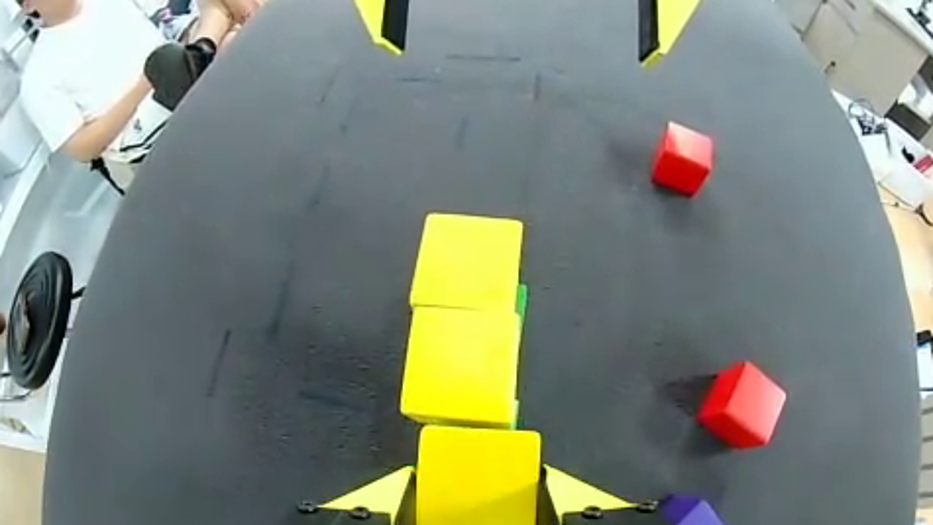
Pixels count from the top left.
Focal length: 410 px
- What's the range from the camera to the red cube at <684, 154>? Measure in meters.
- Approximately 0.206 m.
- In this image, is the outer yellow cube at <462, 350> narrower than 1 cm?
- No.
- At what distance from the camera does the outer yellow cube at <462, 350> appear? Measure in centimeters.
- I'd estimate 11.3 cm.
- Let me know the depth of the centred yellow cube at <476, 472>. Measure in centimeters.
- Estimated at 10.0 cm.
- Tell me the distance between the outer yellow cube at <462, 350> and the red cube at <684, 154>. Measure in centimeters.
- roughly 18.7 cm
